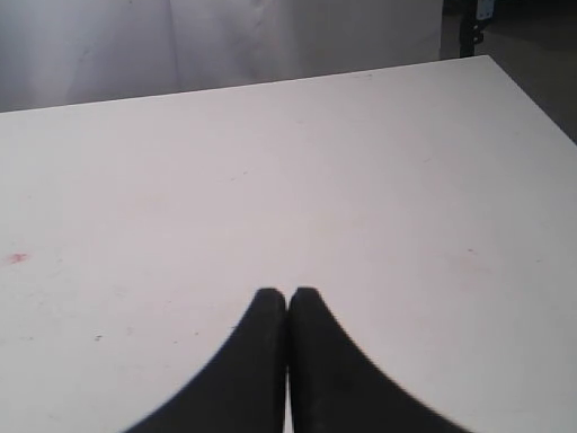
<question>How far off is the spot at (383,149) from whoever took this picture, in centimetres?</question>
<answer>52.8</answer>
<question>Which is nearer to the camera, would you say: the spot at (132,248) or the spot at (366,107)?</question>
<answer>spot at (132,248)</answer>
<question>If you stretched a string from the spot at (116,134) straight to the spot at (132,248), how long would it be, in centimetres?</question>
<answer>21.0</answer>
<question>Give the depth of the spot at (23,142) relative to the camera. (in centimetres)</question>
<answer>60.0</answer>
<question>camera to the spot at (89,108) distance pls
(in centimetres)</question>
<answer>66.2</answer>
